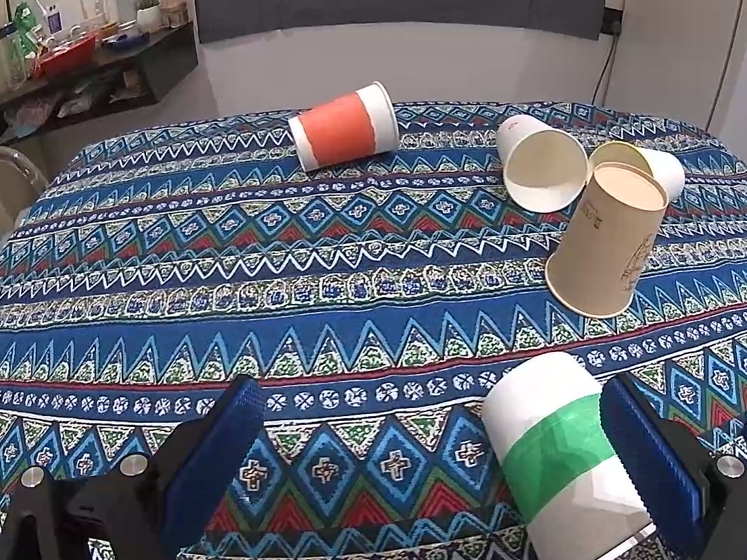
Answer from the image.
**longest dimension the orange-banded cup near (350, 127)
A. 93mm B. 181mm**
A

**Between the white fridge and the orange-banded cup near (350, 127), which is further from where the shot was taken?
A. the white fridge B. the orange-banded cup**
A

**How far from the white cup near (545, 163) is the orange-banded cup near (350, 127)?
A. 117mm B. 173mm**
B

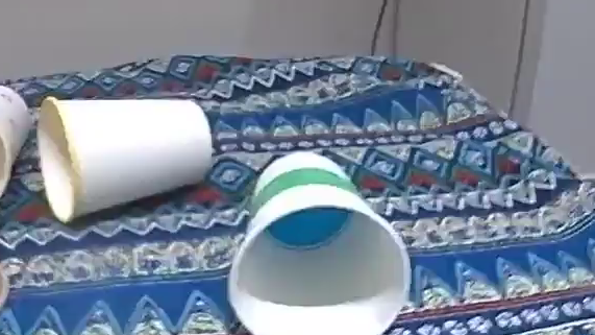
**longest dimension the white cup near (106, 152)
A. 109mm B. 230mm**
A

